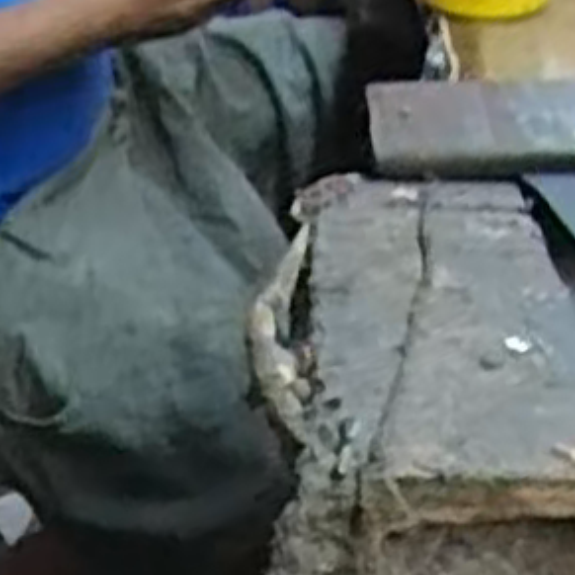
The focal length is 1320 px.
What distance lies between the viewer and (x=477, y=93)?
70.2cm

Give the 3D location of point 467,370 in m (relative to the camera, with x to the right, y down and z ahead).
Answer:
(0.071, 0.033, 0.519)

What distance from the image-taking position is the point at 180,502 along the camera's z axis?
3.193ft

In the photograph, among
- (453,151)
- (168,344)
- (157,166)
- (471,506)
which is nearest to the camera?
(471,506)

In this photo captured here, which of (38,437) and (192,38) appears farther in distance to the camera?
(192,38)

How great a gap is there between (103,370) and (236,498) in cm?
13.6

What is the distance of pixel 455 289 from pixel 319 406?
10.7 cm

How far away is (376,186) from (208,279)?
0.377m

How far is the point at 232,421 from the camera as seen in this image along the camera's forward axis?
94.6 centimetres

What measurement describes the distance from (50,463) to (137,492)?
6.6 centimetres

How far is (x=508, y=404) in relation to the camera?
1.651 feet

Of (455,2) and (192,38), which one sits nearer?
(455,2)

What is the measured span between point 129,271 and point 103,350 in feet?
0.221

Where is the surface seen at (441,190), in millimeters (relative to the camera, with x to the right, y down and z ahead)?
(77, -49, 656)

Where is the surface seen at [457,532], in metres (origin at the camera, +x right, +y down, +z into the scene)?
(0.062, 0.089, 0.478)

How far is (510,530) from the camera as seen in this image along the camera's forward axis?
1.601 ft

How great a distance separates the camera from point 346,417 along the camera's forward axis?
488 millimetres

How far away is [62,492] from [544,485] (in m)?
0.591

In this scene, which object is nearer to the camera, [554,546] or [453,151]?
[554,546]

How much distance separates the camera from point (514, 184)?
65.8cm

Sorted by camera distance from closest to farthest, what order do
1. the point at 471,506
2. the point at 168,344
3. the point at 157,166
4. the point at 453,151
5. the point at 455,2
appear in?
the point at 471,506 → the point at 453,151 → the point at 455,2 → the point at 168,344 → the point at 157,166

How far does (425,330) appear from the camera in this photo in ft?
1.777

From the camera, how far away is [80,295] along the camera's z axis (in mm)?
952
